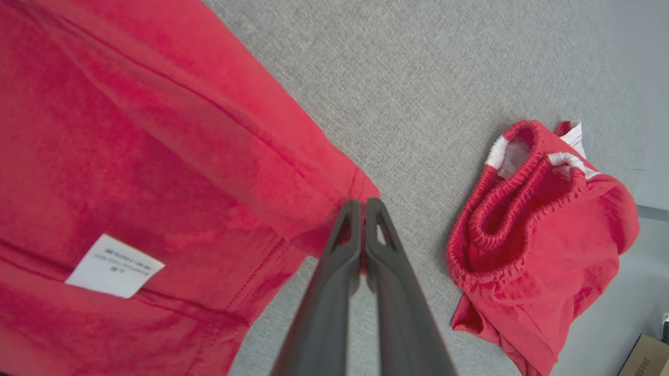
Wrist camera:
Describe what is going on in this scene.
A dark gripper reaches in from the bottom of the view, with its tips at the edge of a red cloth item spread on a grey surface. Another red cloth item with some white parts lies bunched up on the right. Part of a brown object is visible in the lower right corner.
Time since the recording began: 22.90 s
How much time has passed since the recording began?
22.90 s have passed since the recording began.
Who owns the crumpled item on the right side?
I can't tell who owns it from the photo.
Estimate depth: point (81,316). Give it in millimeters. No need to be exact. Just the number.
126
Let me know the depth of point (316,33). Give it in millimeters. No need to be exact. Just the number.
139
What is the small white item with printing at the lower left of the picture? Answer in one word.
Label
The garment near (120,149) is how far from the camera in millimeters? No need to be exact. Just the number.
119
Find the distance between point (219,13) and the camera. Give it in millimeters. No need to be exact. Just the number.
123
